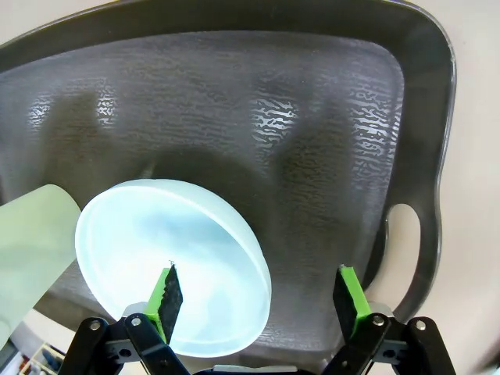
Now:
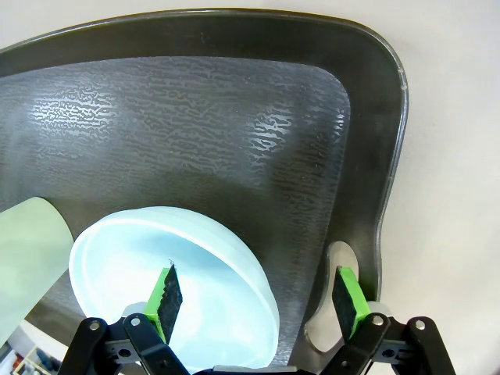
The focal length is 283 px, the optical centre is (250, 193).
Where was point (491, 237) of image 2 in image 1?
[452, 209]
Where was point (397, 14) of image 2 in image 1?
out of view
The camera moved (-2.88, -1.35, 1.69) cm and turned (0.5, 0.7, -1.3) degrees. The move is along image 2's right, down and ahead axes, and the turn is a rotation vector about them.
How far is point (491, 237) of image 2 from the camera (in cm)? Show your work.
In image 1: (452, 209)
Lens distortion: too large to triangulate
Depth ≈ 13.2 cm
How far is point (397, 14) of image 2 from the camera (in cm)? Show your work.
In image 1: out of view, so can't triangulate
Depth ≈ 10.3 cm
